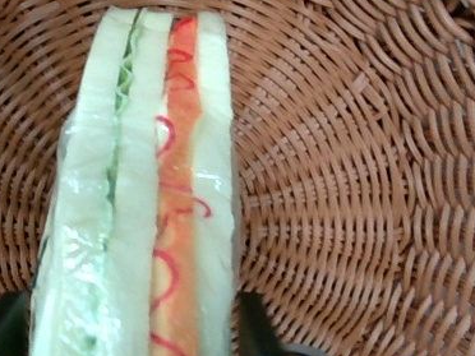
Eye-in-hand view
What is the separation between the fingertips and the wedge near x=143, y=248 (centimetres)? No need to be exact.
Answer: 4 cm.
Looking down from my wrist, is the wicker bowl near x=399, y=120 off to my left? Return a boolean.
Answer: False
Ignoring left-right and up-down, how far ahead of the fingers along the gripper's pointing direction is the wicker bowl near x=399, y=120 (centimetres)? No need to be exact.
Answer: 6 cm.
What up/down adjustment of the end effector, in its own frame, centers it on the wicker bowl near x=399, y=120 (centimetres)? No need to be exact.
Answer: Up by 6 cm.
